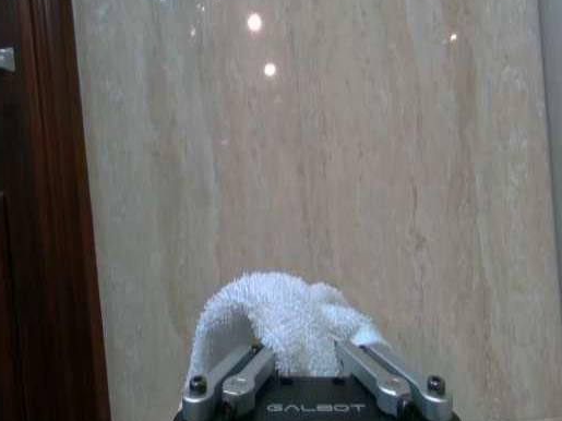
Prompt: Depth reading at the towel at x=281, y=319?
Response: Approx. 160 mm.

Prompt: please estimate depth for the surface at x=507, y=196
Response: Approx. 367 mm.

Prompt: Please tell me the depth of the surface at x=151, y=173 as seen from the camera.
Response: Approx. 398 mm.

